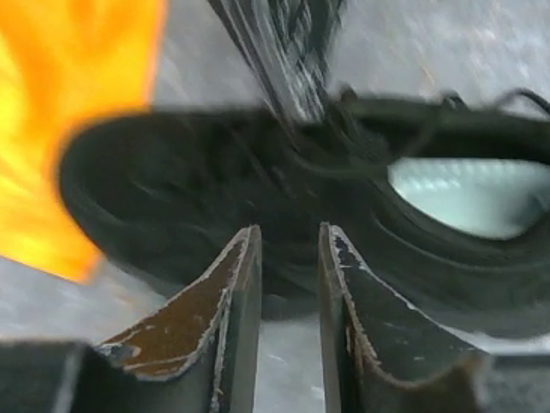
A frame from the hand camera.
the point at (214, 298) distance to camera ... 4 in
closer to camera (the point at (81, 266) vs the point at (547, 304)) ... the point at (547, 304)
distant one of the point at (368, 305), the point at (459, 305) ... the point at (459, 305)
far object the point at (146, 236) vs the point at (349, 299) ... the point at (146, 236)
distance the point at (214, 298) to the point at (81, 266) ... 10 in
line length the point at (349, 299) to the point at (146, 236) ... 8 in
